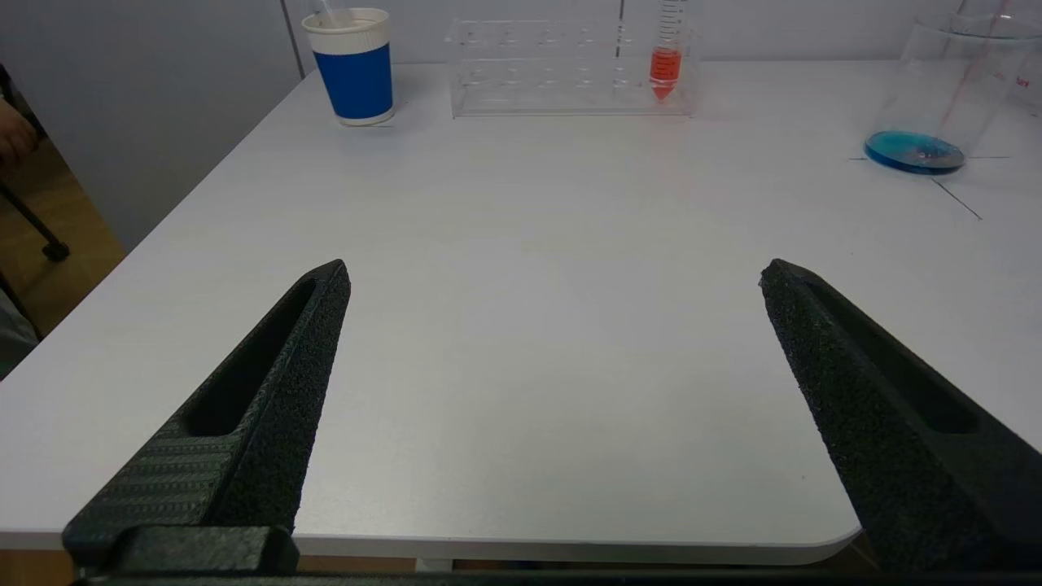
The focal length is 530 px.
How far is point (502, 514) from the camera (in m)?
0.217
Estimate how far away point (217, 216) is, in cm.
39.9
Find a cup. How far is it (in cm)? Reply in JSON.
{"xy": [348, 31], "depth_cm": 46.1}
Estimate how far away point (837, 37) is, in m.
0.640
